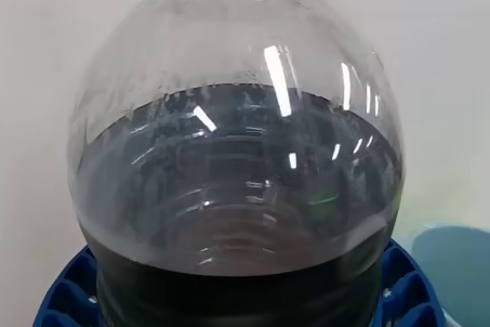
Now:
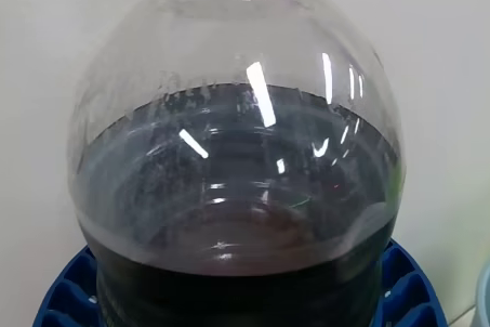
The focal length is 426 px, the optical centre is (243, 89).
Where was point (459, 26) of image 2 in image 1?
[408, 60]
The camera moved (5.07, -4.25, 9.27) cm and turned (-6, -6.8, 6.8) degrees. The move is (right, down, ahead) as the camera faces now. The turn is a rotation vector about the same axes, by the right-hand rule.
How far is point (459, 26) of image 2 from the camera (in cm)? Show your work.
Same point in image 1: (408, 60)
Lens distortion: small
Without the rotation = (408, 60) rotated by (6, 6.8, -6.8) degrees = (465, -12)
Shift in y = -12 - 26 = -38 px
Pixels from centre = -12 - 89 = -101 px
Depth = (focal length × move down - pixels from centre × move ahead) / shift = (426 × (-4.25) - (-101) × 9.27) / (-38) = (-1810.5 - (-936.27)) / (-38) = -874.23 / (-38) = 23.0 cm
